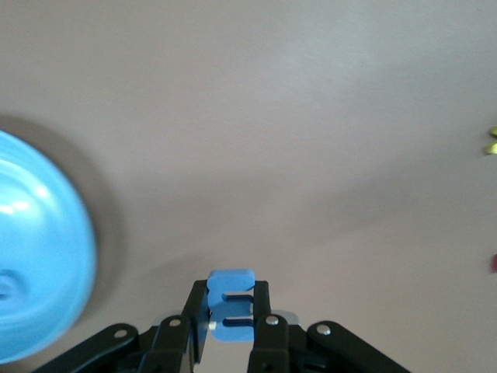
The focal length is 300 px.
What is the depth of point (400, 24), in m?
0.235
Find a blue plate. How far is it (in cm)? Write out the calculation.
Position in the image: (47, 240)
Edge pixels: (48, 160), (48, 345)
Size in pixels = 345 - 160 = 185 px
True size ~ 14.9 cm
Depth = focal length * true size / size in pixels = 300 * 14.9 / 185 = 24.2 cm
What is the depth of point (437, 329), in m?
0.281
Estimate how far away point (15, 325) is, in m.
0.251
